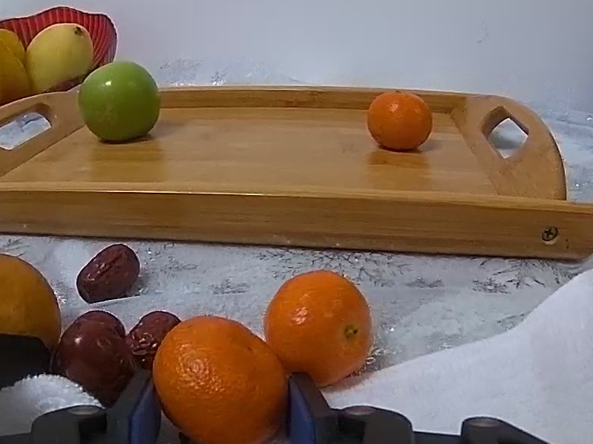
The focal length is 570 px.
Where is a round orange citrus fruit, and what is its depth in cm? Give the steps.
Location: (219, 381)
Endpoints: (168, 332), (271, 435)
Size in the image = √((271 − 168)² + (435 − 332)²) = 146 px
Real size ≈ 3.6 cm
Distance from the camera = focal length × real size / size in the image = 570 × 3.6 / 146 = 14.1 cm
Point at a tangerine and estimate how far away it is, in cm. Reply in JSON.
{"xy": [401, 117], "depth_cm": 33.7}
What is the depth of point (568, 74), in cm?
68.0
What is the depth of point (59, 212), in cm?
27.5
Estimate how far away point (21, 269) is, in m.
0.192
